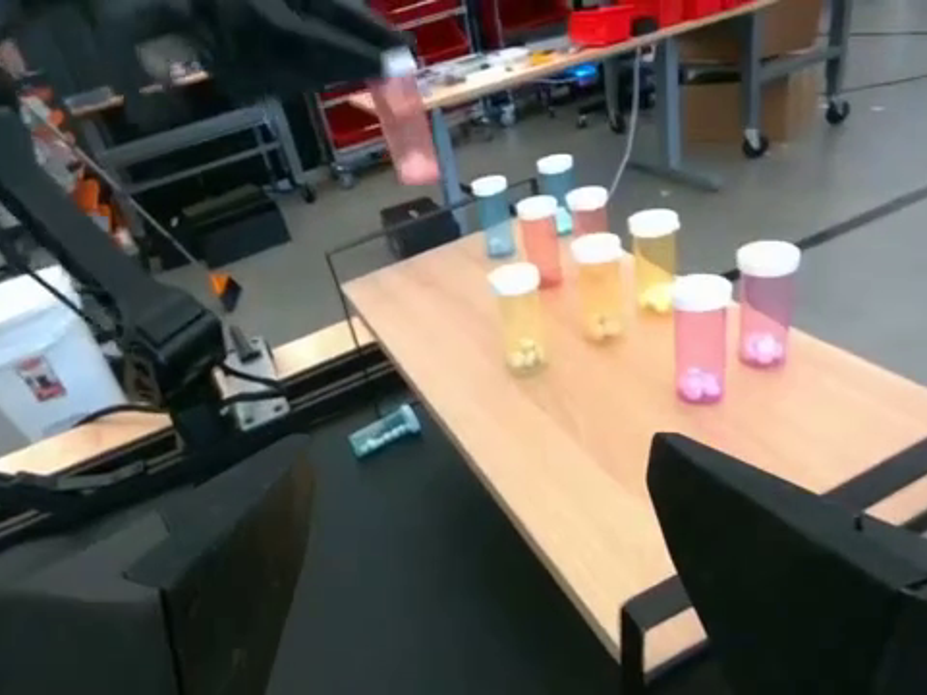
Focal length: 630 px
If the robot grabbed the pink bottle at column 767, row 259 when it meant to grab the blue bottle at column 491, row 184, did it err to the right or left?
=> right
If you nudge a selection box from the pink bottle at column 767, row 259 to the blue bottle at column 491, row 184 on this image using arrow keys, do you press right or left?
=> left
If the camera moved only as far as the blue bottle at column 491, row 184 is away, would it still fall short of the pink bottle at column 767, row 259?
=> no
